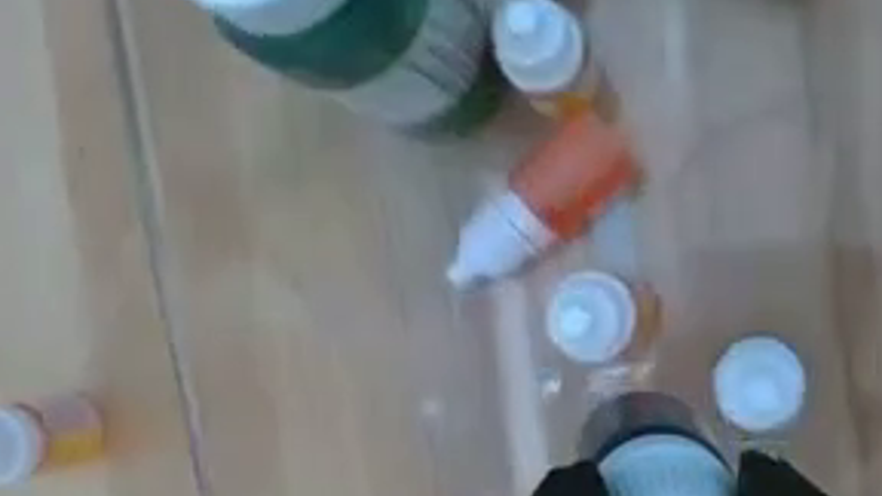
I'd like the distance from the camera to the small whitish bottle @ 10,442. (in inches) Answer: The depth is 9.0 in.
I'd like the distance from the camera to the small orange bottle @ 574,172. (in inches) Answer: The depth is 8.4 in.
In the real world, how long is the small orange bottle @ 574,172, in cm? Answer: Around 4.8 cm, longest side.
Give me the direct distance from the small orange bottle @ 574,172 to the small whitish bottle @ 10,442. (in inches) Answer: My estimate is 5.7 in.
